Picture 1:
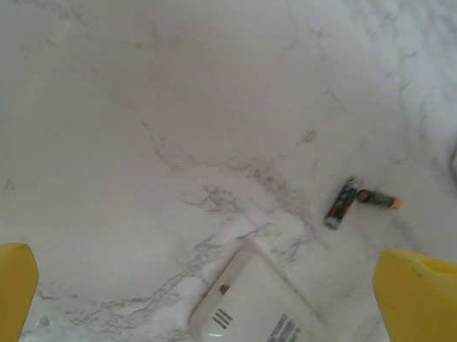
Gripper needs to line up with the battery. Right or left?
right
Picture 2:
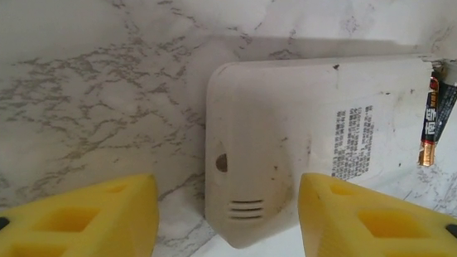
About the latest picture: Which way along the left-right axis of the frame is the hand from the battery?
left
